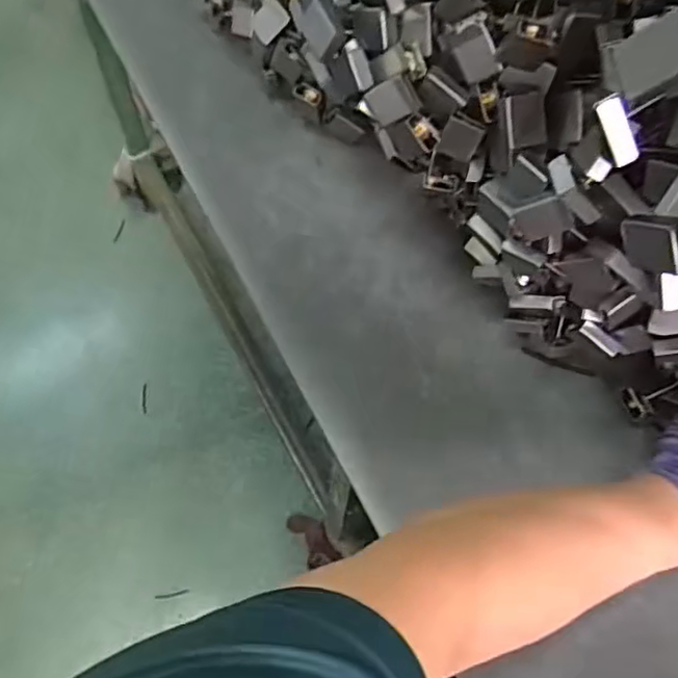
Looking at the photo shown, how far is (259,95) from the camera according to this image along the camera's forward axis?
0.684 m

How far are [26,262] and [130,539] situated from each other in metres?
0.652

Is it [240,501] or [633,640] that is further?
[240,501]

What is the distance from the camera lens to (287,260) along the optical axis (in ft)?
1.959

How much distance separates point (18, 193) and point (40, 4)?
650 millimetres

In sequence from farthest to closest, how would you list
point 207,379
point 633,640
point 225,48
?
point 207,379
point 225,48
point 633,640

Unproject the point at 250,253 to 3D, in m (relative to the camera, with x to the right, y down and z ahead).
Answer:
(-0.080, -0.077, 0.602)

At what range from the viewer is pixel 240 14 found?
665 millimetres

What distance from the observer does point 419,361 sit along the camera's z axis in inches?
22.16

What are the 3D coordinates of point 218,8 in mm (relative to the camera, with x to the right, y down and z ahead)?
(-120, -330, 671)

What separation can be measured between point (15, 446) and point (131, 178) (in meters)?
0.613

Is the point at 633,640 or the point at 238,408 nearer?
the point at 633,640

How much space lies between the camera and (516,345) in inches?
22.09

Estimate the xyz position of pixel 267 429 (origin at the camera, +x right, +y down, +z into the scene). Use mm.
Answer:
(-135, 172, 1269)

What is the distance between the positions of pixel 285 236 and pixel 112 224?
0.995 m

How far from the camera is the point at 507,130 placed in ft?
1.377

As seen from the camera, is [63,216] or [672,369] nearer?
[672,369]

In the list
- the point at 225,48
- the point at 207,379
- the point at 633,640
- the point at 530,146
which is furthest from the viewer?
the point at 207,379

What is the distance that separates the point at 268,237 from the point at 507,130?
10.01 inches

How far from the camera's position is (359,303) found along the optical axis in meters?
0.590

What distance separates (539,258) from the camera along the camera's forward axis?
0.443 meters

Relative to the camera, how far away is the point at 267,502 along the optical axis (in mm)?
1230

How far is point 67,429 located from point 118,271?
0.369 metres
